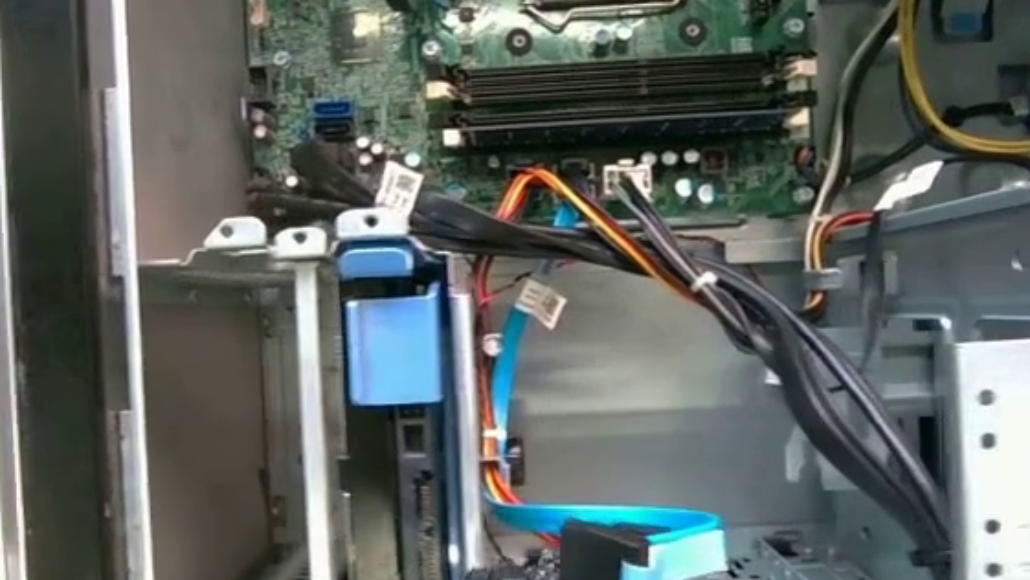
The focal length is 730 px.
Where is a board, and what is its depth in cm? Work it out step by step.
Pixel: (327, 39)
Edges: (248, 43), (808, 43)
Size in the image = 808 − 248 = 560 px
Physical size ≈ 24.4 cm
Depth = focal length × physical size ÷ size in the image = 730 × 24.4 ÷ 560 = 31.8 cm
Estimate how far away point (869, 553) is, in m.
0.285
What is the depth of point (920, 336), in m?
0.313
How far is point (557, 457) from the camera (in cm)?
33.4
